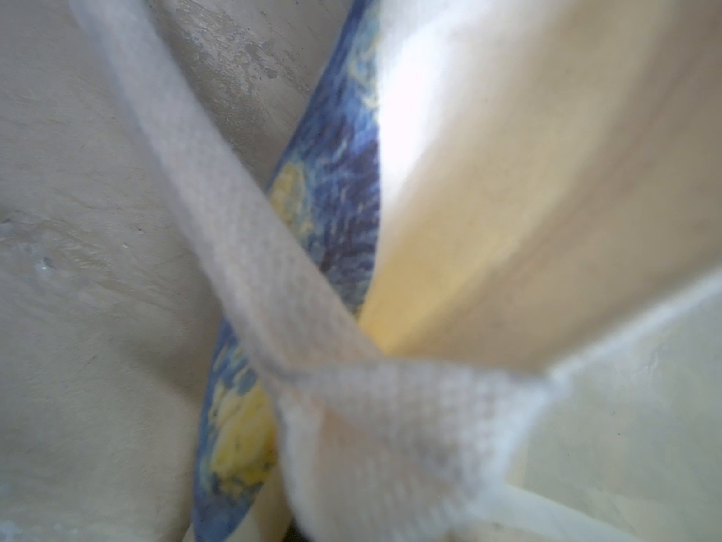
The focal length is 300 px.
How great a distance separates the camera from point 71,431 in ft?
0.361

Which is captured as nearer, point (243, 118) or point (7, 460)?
point (7, 460)

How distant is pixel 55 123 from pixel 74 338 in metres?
0.088

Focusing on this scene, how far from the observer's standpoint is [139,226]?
0.450 ft

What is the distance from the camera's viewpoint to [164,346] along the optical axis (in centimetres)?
13.5

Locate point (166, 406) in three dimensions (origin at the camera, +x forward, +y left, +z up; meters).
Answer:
(0.131, 0.087, -0.056)

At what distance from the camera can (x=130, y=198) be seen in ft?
0.449

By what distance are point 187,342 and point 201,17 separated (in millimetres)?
183

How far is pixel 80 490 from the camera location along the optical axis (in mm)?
109

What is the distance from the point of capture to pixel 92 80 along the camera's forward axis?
13.6 centimetres

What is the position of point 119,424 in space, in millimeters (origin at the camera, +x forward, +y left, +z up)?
(120, 99, -59)

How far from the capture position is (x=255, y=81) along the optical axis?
7.79 inches

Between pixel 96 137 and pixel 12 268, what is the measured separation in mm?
63

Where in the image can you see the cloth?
[483,210]

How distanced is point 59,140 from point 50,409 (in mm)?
104

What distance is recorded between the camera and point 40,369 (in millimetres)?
108

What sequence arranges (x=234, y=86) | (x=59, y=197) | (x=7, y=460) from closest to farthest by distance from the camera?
(x=7, y=460) → (x=59, y=197) → (x=234, y=86)

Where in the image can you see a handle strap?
[225,225]

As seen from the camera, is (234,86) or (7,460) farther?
(234,86)
